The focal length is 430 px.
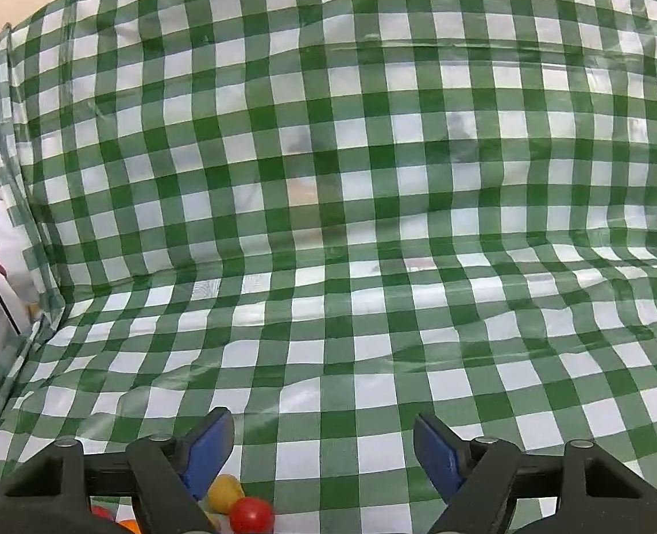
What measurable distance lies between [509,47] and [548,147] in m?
0.124

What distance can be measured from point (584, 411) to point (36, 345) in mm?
577

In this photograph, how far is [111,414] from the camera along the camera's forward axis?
330 millimetres

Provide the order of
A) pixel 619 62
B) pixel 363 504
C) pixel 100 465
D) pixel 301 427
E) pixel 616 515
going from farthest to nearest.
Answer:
1. pixel 619 62
2. pixel 301 427
3. pixel 363 504
4. pixel 100 465
5. pixel 616 515

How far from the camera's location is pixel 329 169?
466mm

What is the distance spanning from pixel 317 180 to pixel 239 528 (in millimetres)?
356

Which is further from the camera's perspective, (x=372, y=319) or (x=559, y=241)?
(x=559, y=241)

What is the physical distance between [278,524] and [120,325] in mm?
303

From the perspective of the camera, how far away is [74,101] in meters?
0.429

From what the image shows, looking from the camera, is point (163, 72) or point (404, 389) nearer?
point (404, 389)

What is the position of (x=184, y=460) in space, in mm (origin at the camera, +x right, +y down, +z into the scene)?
(-34, 45, 90)

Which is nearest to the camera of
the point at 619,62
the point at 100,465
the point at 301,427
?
the point at 100,465

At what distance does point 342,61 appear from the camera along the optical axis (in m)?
0.419

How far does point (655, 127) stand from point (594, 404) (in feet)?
1.251

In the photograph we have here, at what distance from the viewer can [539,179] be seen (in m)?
0.458

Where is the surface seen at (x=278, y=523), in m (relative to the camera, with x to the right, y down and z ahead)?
(-0.033, 0.170, 0.250)

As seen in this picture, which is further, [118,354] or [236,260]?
[236,260]

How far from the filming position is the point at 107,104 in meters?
0.433

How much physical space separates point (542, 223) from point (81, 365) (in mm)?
551

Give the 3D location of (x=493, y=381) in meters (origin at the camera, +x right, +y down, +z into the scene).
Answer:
(0.135, 0.091, 0.325)

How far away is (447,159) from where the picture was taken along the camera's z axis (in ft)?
1.500

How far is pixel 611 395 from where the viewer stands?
0.950 feet

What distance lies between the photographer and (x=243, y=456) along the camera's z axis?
0.298m
